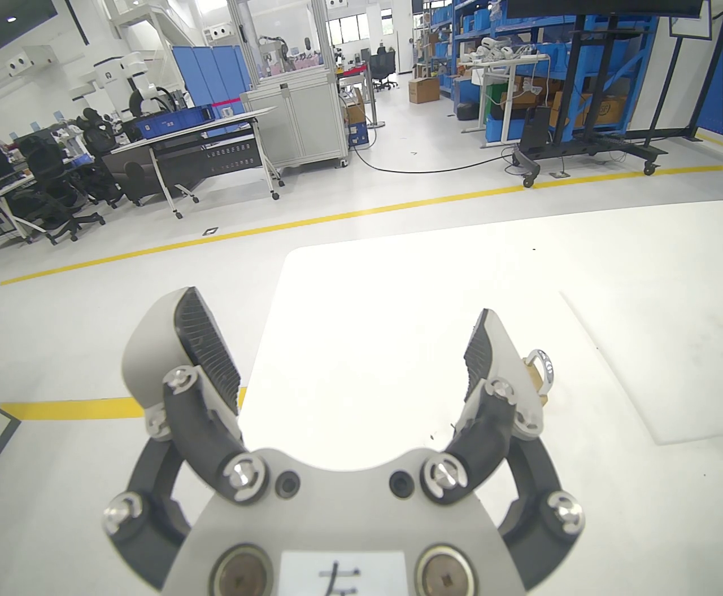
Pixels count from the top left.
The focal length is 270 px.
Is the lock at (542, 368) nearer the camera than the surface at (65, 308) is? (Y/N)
Y
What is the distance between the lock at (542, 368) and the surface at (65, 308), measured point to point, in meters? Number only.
2.981
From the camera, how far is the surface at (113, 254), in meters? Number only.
2.509
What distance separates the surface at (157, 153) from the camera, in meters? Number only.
2.575
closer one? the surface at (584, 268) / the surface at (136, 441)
surface at (584, 268)
